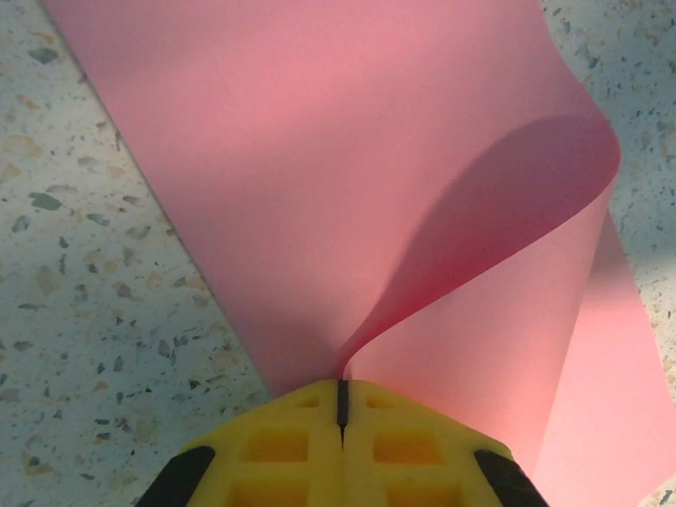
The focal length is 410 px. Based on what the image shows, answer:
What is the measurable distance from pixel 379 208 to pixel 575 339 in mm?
67

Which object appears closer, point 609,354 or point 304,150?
point 304,150

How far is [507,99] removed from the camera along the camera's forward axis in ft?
0.324

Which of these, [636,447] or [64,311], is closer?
[64,311]

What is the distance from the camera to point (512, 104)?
9.9 cm

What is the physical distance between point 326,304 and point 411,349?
0.022 meters

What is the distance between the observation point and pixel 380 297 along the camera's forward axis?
9.5cm

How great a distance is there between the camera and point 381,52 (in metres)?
0.090

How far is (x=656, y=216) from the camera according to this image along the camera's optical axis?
0.114 metres

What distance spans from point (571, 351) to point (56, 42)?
13.7 centimetres

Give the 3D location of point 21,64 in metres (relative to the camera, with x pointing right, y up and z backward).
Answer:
(-0.057, 0.034, -0.073)

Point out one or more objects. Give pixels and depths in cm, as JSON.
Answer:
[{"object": "sheet", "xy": [318, 158], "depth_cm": 8.9}]

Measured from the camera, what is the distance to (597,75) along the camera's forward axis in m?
0.105

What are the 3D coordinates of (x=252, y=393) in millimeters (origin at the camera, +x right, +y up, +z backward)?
(-19, -31, -90)

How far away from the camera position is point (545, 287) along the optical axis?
0.336ft

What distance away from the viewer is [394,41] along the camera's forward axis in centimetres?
9.0

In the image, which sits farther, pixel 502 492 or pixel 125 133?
pixel 125 133

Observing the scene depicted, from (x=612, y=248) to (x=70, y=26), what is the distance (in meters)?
0.136
